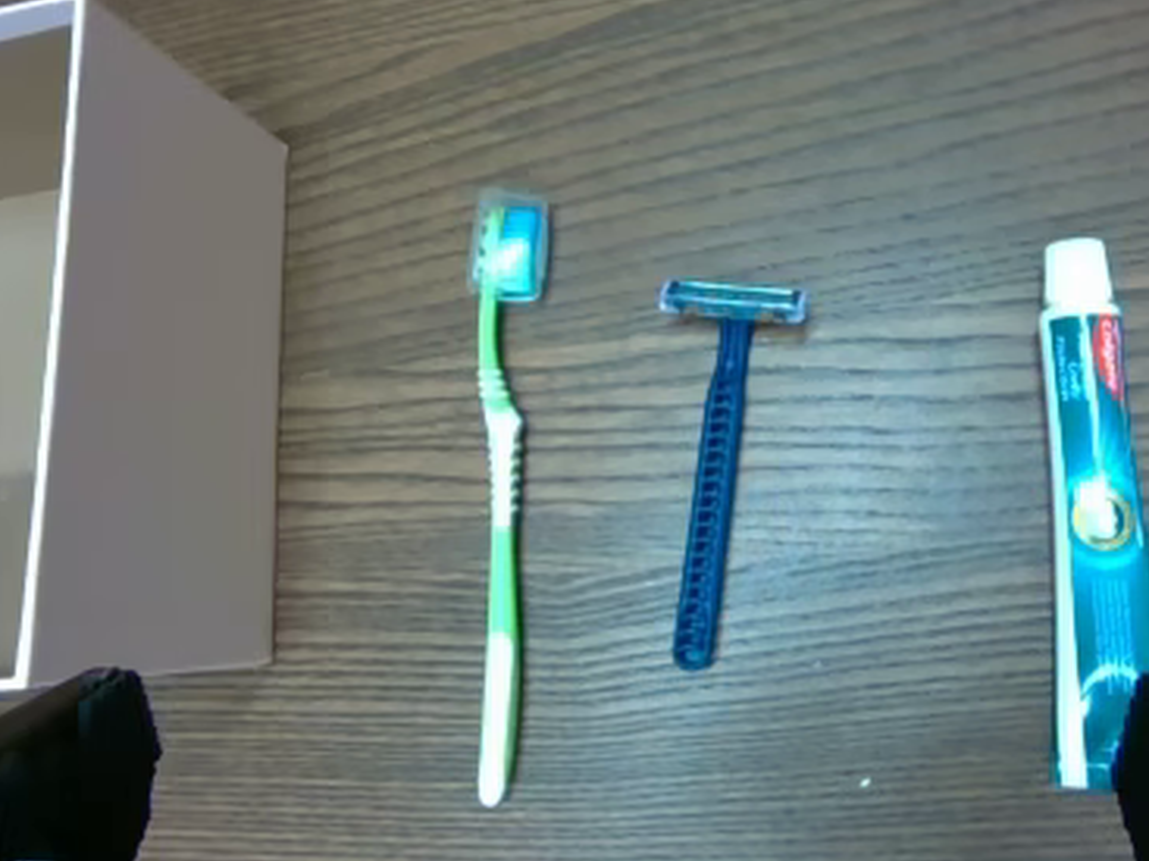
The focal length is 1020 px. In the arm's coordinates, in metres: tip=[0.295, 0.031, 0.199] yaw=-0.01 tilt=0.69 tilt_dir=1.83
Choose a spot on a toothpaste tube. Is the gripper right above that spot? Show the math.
Toothpaste tube: at (1094, 552)
Where the gripper would land: (781, 645)
Gap right in the image ≈ 0.083 m
Gap up in the image ≈ 0.025 m
Image right, in the arm's axes = (cos(yaw), sin(yaw)) = (cos(-0.01), sin(-0.01)) = (1.000, -0.010)
Image up, in the arm's axes = (-sin(yaw), cos(yaw)) = (0.010, 1.000)
Move = gap right × image right + gap up × image up = 0.083 × (1.000, -0.010) + 0.025 × (0.010, 1.000) = (0.083, 0.024) m
Target = tip + move = (0.295, 0.031) + (0.083, 0.024) = (0.378, 0.055) m
Length of the move = √(0.083² + 0.024²) = 0.086 m
Lined up (within 0.02 m)? 0.086 ≥ 0.02, so no
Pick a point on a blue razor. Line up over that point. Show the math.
Blue razor: at (712, 477)
Where the gripper would land: (781, 645)
Gap right in the image ≈ -0.018 m
Gap up in the image ≈ 0.049 m
Image right, in the arm's axes = (cos(yaw), sin(yaw)) = (cos(-0.01), sin(-0.01)) = (1.000, -0.010)
Image up, in the arm's axes = (-sin(yaw), cos(yaw)) = (0.010, 1.000)
Move = gap right × image right + gap up × image up = -0.018 × (1.000, -0.010) + 0.049 × (0.010, 1.000) = (-0.018, 0.049) m
Target = tip + move = (0.295, 0.031) + (-0.018, 0.049) = (0.277, 0.080) m
Length of the move = √((-0.018)² + 0.049²) = 0.052 m
Already lined up (within 0.02 m)? 0.052 ≥ 0.02, so no
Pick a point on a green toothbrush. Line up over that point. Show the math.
Green toothbrush: at (499, 505)
Where the gripper would land: (781, 645)
Gap right in the image ≈ -0.084 m
Gap up in the image ≈ 0.041 m
Image right, in the arm's axes = (cos(yaw), sin(yaw)) = (cos(-0.01), sin(-0.01)) = (1.000, -0.010)
Image up, in the arm's axes = (-sin(yaw), cos(yaw)) = (0.010, 1.000)
Move = gap right × image right + gap up × image up = -0.084 × (1.000, -0.010) + 0.041 × (0.010, 1.000) = (-0.084, 0.042) m
Target = tip + move = (0.295, 0.031) + (-0.084, 0.042) = (0.211, 0.073) m
Length of the move = √((-0.084)² + 0.042²) = 0.094 m
Already lined up (within 0.02 m)? 0.094 ≥ 0.02, so no
